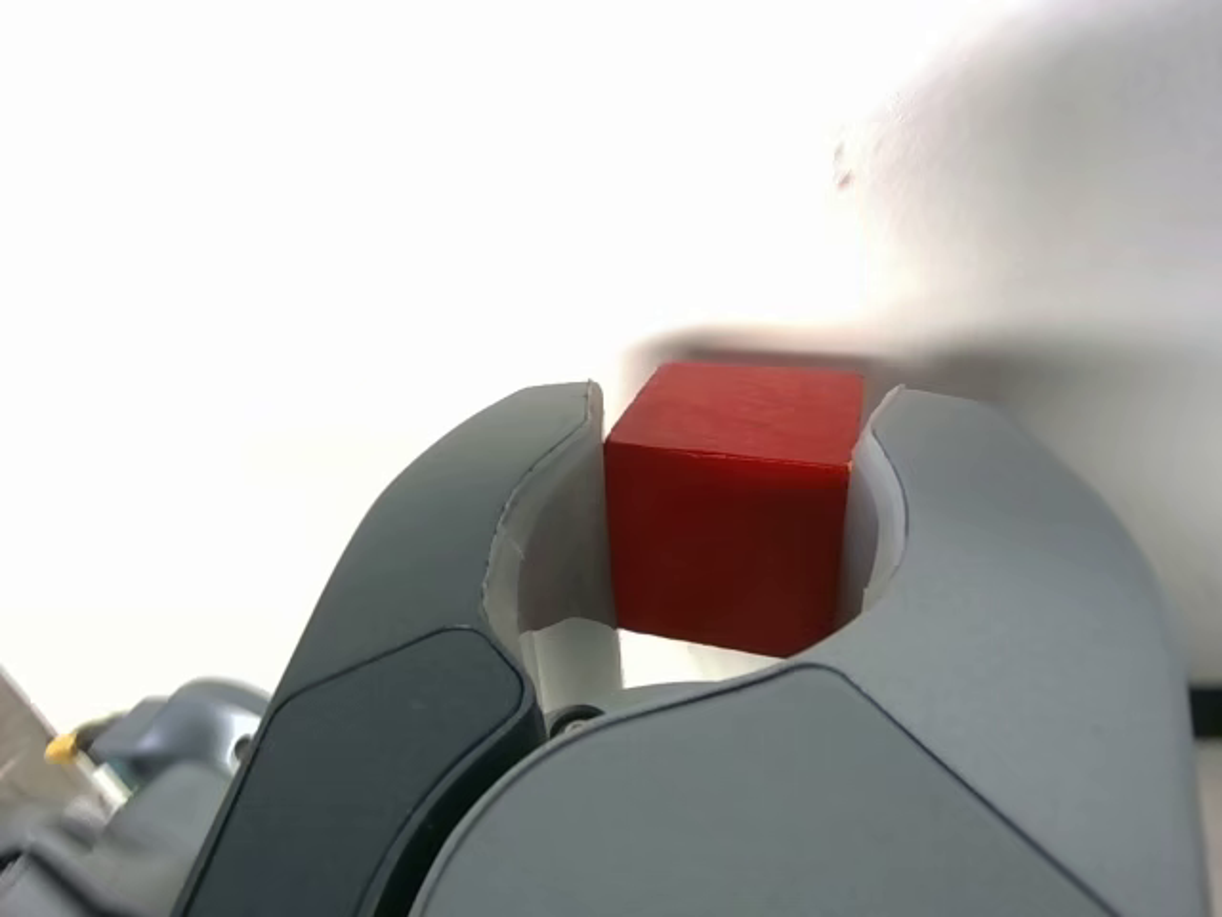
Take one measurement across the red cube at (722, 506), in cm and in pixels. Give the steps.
Real size ≈ 5.2 cm
Endpoints: (706, 643), (740, 368)
Size in the image = √((740 − 706)² + (643 − 368)²) = 277 px
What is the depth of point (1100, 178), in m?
0.128
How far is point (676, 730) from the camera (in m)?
0.060
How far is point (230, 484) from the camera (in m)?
0.250
